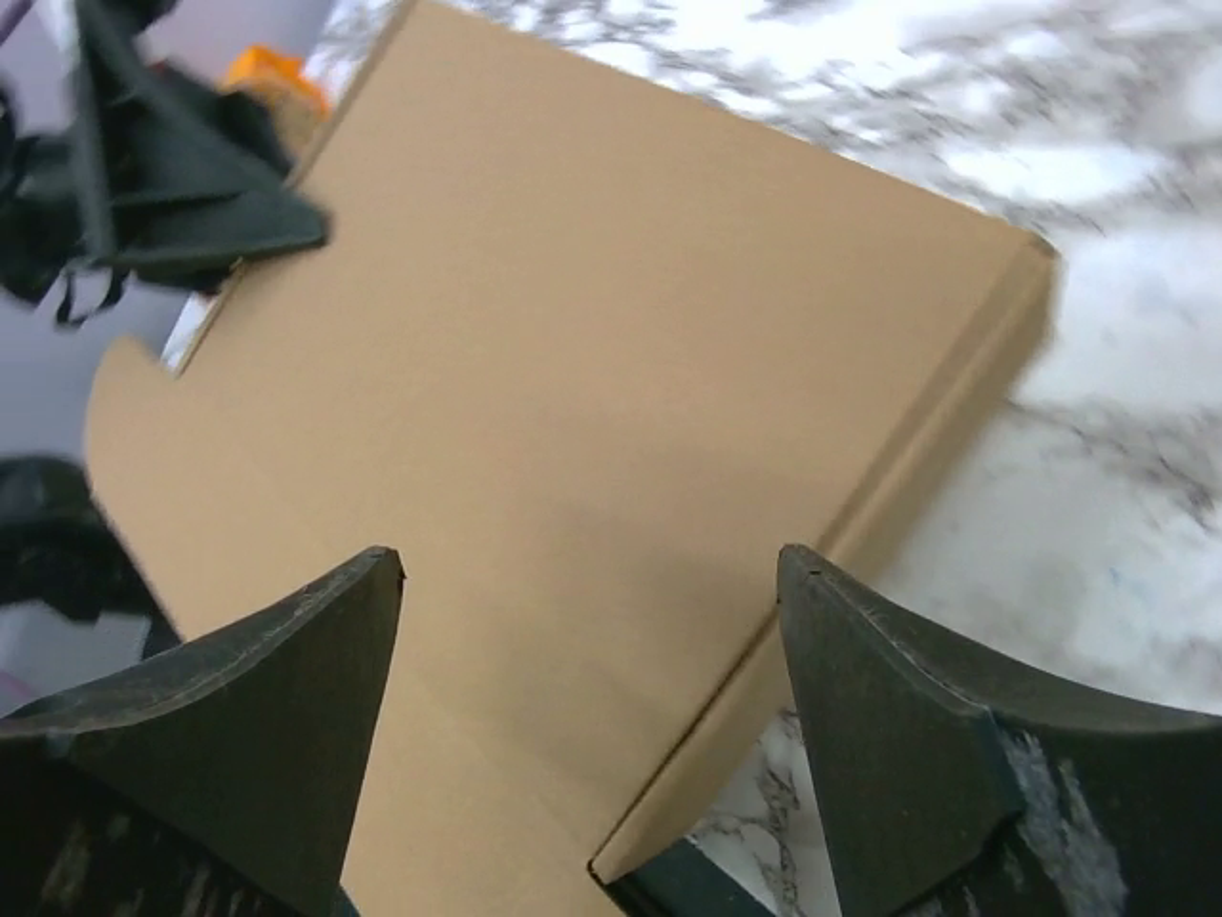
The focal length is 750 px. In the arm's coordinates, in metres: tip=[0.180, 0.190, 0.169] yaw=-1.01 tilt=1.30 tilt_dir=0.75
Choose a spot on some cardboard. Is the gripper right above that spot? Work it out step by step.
Cardboard: pixel (617, 342)
Going straight down, the gripper lands at: (693, 596)
Gap right in the picture ≈ -0.016 m
Gap up in the picture ≈ 0.072 m
Picture right, in the arm's axes = (cos(yaw), sin(yaw)) = (cos(-1.01), sin(-1.01)) = (0.532, -0.847)
Picture up, in the arm's axes = (-sin(yaw), cos(yaw)) = (0.847, 0.532)
Move = gap right × picture right + gap up × picture up = -0.016 × (0.532, -0.847) + 0.072 × (0.847, 0.532) = (0.052, 0.052) m
Target = tip + move = (0.180, 0.190) + (0.052, 0.052) = (0.232, 0.242) m
Length of the move = √(0.052² + 0.052²) = 0.074 m
Lined up (within 0.02 m)? 0.074 ≥ 0.02, so no
